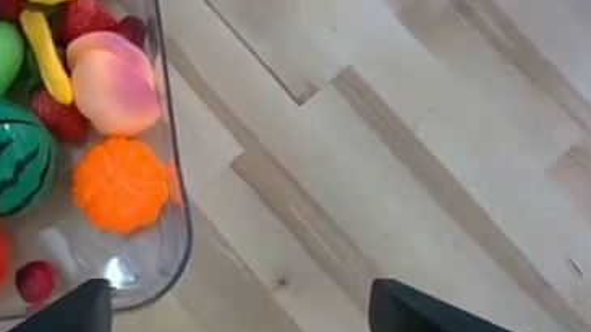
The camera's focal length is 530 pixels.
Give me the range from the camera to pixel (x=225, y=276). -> The camera is 30.3 centimeters from pixel (x=225, y=276).
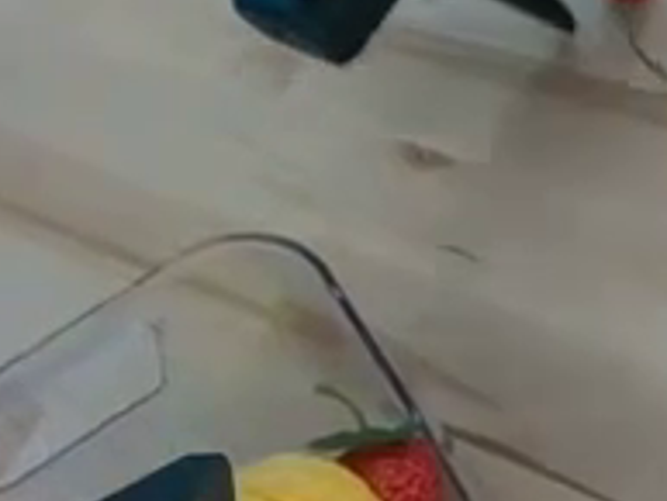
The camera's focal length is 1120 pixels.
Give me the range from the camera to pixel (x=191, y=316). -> The camera is 40.7 centimeters from pixel (x=191, y=316).
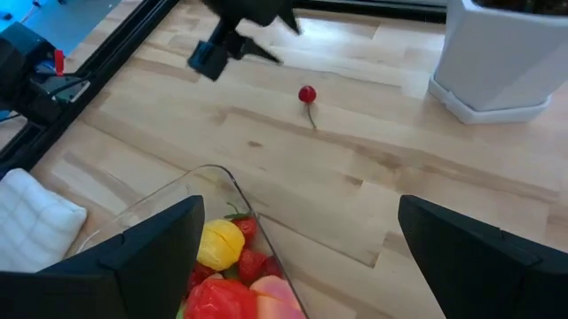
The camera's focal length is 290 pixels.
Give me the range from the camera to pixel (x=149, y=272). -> The camera is 6.9 centimeters from pixel (x=149, y=272).
